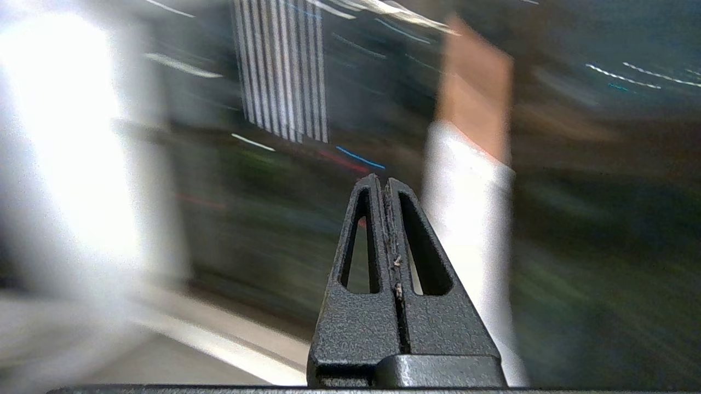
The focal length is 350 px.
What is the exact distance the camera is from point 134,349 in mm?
1713

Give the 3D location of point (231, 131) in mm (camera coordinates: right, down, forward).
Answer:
(-428, -250, 1262)

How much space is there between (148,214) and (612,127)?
1821 mm

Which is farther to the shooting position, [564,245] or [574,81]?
[564,245]

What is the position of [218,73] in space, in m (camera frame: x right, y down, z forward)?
(-0.456, -0.442, 1.211)

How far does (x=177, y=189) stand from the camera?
152.5cm

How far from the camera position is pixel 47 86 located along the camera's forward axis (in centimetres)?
132.2

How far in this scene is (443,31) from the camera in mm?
837

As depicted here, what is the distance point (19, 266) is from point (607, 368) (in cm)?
209.1

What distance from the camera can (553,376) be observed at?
1.021 meters

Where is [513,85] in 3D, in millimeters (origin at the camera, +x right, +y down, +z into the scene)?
(375, -266, 801)

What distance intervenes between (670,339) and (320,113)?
42.50 inches

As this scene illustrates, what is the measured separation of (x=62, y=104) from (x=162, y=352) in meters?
1.174

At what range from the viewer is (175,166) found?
148.4 cm

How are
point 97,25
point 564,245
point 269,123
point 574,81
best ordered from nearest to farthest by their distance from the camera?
1. point 574,81
2. point 564,245
3. point 269,123
4. point 97,25

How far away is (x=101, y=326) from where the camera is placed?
1.707 meters

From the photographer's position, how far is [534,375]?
40.92 inches

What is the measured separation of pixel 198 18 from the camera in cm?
117.8

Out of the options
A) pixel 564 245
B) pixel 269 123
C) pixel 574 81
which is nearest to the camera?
pixel 574 81

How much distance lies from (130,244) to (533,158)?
176.0cm

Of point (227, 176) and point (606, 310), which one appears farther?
point (227, 176)

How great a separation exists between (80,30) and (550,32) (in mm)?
1619

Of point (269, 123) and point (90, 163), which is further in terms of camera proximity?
point (90, 163)
